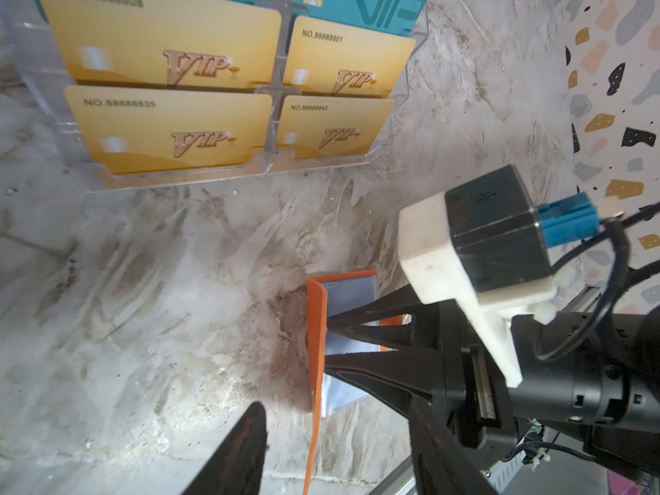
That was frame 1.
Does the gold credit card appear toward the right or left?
left
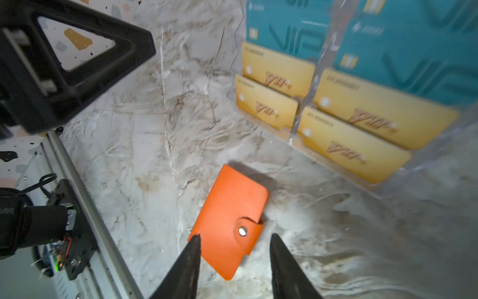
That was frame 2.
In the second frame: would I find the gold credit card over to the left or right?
right
